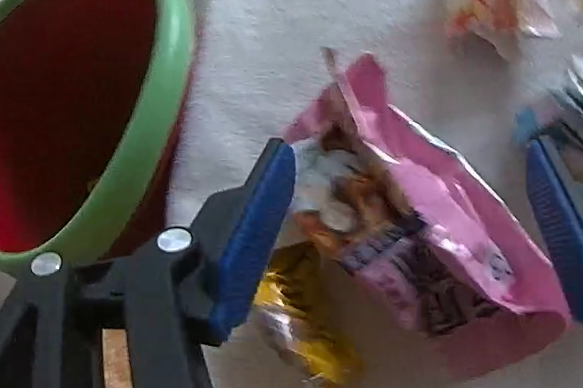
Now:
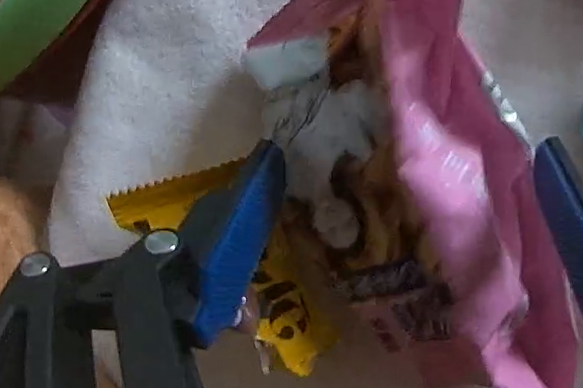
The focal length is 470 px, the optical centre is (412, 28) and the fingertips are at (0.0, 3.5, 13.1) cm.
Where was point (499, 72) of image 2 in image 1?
[435, 128]
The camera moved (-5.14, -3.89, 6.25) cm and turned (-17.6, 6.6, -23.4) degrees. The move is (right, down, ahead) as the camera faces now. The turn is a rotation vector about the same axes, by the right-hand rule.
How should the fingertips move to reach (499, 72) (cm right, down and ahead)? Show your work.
In image 1: (435, 128)
Lens distortion: small
Corrected for the turn = (435, 128) rotated by (17.6, -6.6, 23.4) degrees = (370, -24)
Shift in x = 370 − 499 = -129 px
Pixels from centre = 370 − 412 = -42 px
Depth = (focal length × move right − pixels from centre × move ahead) / shift = (470 × (-5.14) − (-42) × 6.25) / (-129) = (-2415.8 − (-262.5)) / (-129) = -2153.3 / (-129) = 16.7 cm
Right of the camera = (x − centre x) × depth / focal length = (499 − 412) × 16.7 / 470 = 3.1 cm
Down from the camera = (y − centre y) × depth / focal length = (72 − 28) × 16.7 / 470 = 1.6 cm
Offset = (right, down, depth) − fingertips = (3.1, 1.6, 16.7) − (0.0, 3.5, 13.1) = (3.1, -1.9, 3.6) cm
Would the fingertips close on that exact spot? no
